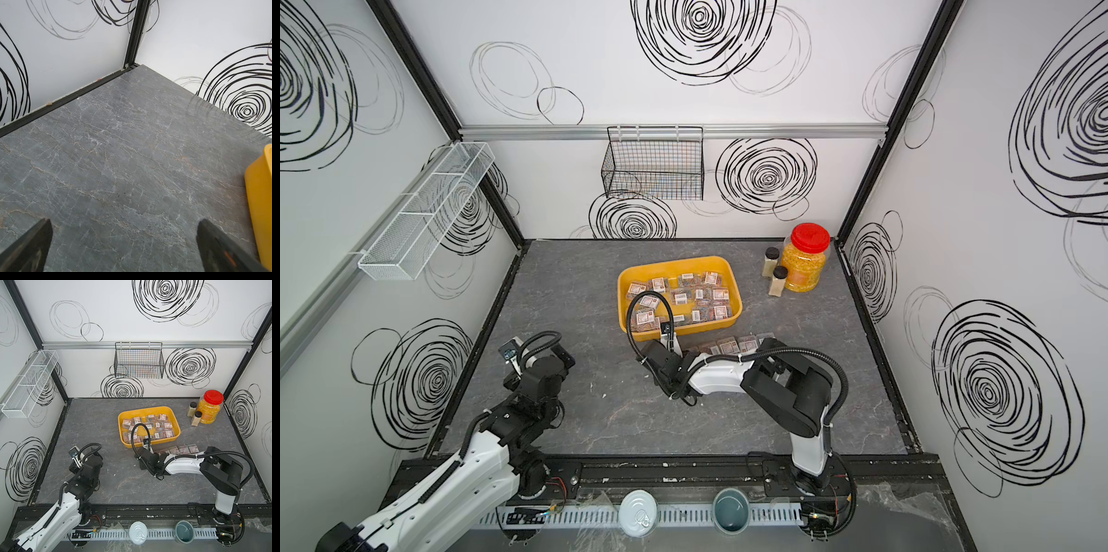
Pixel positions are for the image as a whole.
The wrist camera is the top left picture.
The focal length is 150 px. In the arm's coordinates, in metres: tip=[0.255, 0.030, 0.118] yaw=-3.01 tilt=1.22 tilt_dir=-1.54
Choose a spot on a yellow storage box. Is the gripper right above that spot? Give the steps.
Yellow storage box: at (261, 188)
Spot straight below the gripper: (97, 252)
Gap right in the image ≈ 0.252 m
Gap up in the image ≈ 0.082 m
Image right, in the arm's axes = (cos(yaw), sin(yaw)) = (cos(-3.01), sin(-3.01)) = (-0.991, -0.131)
Image up, in the arm's axes = (-sin(yaw), cos(yaw)) = (0.131, -0.991)
Move = gap right × image right + gap up × image up = 0.252 × (-0.991, -0.131) + 0.082 × (0.131, -0.991) = (-0.239, -0.114) m
Target = tip + move = (0.255, 0.030) + (-0.239, -0.114) = (0.016, -0.084) m
Length of the move = √((-0.239)² + (-0.114)²) = 0.265 m
Lined up (within 0.02 m)? 0.265 ≥ 0.02, so no
